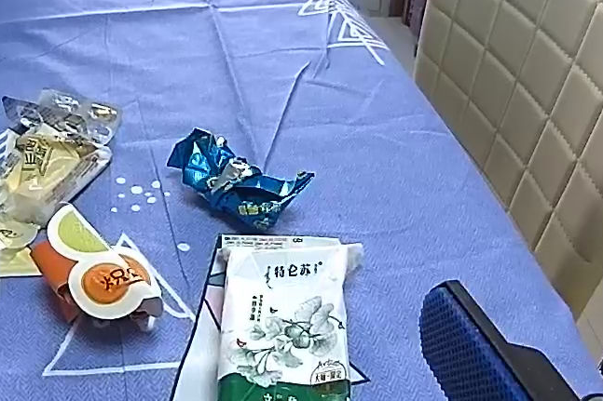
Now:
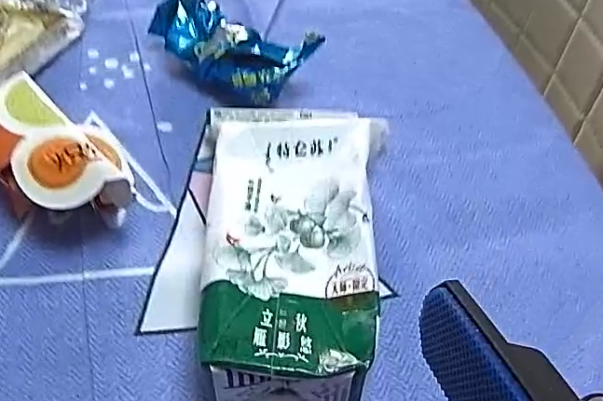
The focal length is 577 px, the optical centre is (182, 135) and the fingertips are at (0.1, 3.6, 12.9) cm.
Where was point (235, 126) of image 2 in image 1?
[241, 251]
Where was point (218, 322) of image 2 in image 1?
out of view
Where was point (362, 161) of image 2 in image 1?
[339, 281]
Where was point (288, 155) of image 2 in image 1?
[283, 276]
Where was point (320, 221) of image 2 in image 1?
[307, 328]
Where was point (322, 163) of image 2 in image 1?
[309, 282]
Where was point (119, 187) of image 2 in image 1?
[153, 302]
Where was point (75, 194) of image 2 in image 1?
[118, 309]
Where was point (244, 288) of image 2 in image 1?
[250, 379]
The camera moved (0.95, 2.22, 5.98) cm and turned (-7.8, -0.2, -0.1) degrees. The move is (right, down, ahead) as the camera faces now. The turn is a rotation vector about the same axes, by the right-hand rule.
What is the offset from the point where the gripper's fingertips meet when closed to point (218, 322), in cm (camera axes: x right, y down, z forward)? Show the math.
Same point in image 1: out of view, so can't triangulate
Depth by eye ≈ 14.9 cm
Right of the camera ≈ 1.0 cm
Down from the camera ≈ 5.0 cm
From the fingertips = (right, down, depth) − fingertips = (1.0, 5.0, 14.9) − (0.1, 3.6, 12.9) = (0.9, 1.4, 2.0) cm
Is that point where the fingertips would close? no
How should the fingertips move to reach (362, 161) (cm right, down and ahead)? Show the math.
Same point in image 1: (339, 281)
Lens distortion: too large to triangulate
Depth by eye ≈ 18.9 cm
Right of the camera ≈ 6.1 cm
Down from the camera ≈ 0.9 cm
From the fingertips = (right, down, depth) − fingertips = (6.1, 0.9, 18.9) − (0.1, 3.6, 12.9) = (6.0, -2.7, 6.0) cm
Is that point where the fingertips would close? no
